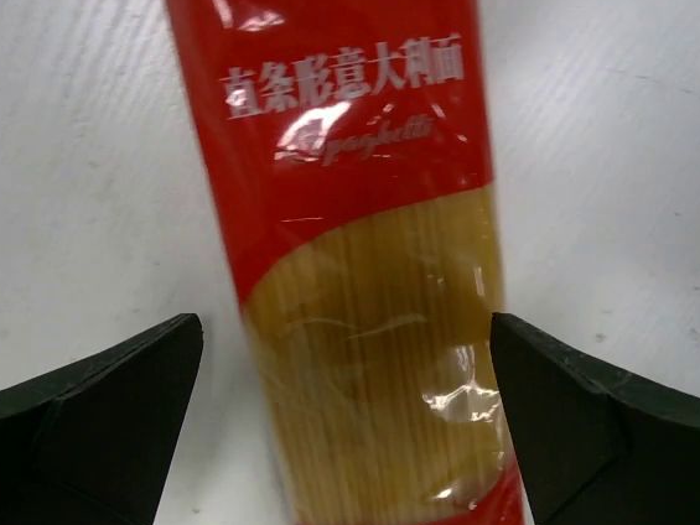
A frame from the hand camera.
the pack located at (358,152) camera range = 12.4 centimetres
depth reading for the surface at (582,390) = 8.6 centimetres
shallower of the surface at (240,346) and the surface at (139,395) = The surface at (139,395)
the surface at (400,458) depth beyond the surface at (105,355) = 4.3 centimetres
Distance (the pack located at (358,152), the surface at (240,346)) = 8.0 centimetres
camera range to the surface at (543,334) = 12.0 centimetres
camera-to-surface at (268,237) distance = 13.1 centimetres
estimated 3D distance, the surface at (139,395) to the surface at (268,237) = 5.0 centimetres
